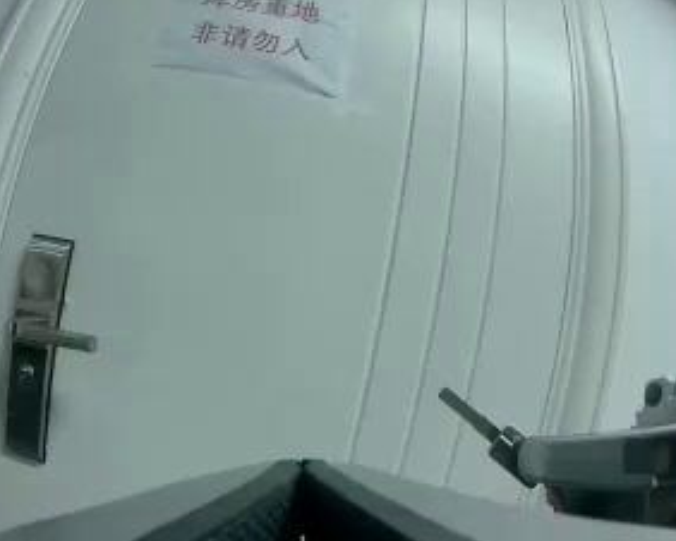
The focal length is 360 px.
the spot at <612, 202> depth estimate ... 63 cm
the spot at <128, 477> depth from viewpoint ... 42 cm
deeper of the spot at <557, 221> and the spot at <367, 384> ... the spot at <557, 221>
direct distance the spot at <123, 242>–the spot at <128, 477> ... 34 cm
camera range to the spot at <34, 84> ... 42 cm
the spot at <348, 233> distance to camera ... 51 cm
